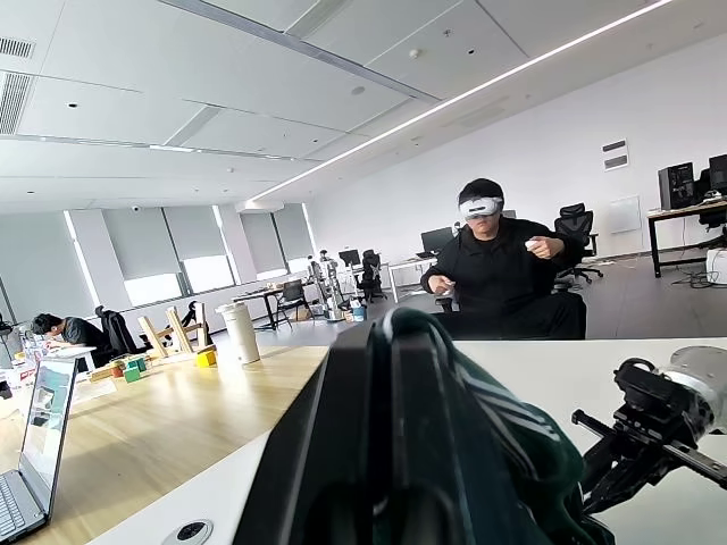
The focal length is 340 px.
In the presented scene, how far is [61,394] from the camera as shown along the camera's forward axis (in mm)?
565

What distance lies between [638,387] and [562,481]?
0.24m

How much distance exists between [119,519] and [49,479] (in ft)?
0.60

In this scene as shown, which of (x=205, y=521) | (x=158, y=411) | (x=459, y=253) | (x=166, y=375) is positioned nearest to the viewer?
(x=205, y=521)

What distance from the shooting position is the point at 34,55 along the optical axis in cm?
199.9

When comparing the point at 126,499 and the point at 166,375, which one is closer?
the point at 126,499

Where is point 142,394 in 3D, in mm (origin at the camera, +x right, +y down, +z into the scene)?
(-621, 263, 929)

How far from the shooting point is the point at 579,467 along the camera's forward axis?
0.09 meters

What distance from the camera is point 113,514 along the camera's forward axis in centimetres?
44.1

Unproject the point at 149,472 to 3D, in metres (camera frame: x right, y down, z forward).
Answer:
(-0.342, 0.269, 0.526)

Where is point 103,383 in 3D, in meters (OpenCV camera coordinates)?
(-0.873, 0.280, 1.116)

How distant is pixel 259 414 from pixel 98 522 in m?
0.27

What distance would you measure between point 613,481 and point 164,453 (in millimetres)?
630

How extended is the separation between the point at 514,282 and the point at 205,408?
1.16 m

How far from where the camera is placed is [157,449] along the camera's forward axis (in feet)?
1.96

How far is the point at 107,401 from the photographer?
91.7cm

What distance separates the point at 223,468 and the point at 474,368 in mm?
519

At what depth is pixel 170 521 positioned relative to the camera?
1.313ft

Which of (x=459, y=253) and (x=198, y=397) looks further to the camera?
(x=459, y=253)

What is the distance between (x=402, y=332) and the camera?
8.2 centimetres

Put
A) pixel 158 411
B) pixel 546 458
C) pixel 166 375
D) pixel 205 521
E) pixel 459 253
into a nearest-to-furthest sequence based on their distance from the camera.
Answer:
pixel 546 458 → pixel 205 521 → pixel 158 411 → pixel 166 375 → pixel 459 253

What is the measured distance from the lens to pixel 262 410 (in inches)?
26.28

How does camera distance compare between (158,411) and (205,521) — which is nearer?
(205,521)
